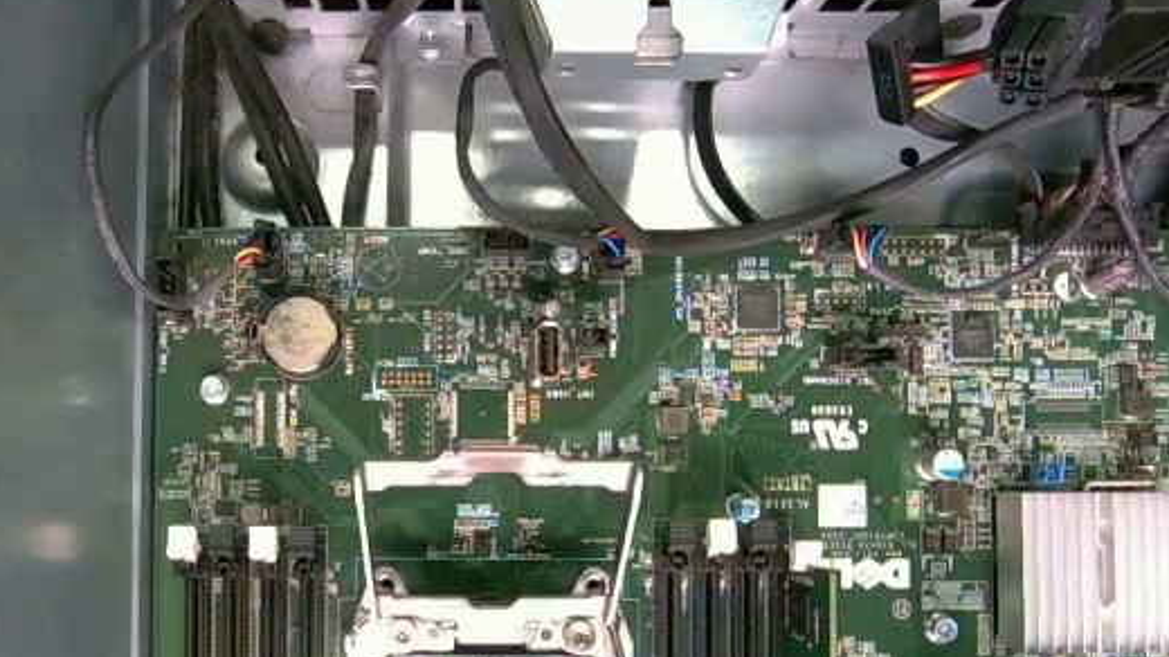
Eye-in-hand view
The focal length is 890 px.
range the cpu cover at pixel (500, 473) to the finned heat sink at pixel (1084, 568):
15.3 centimetres
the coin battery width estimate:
2.1 centimetres
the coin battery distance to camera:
23.5 centimetres
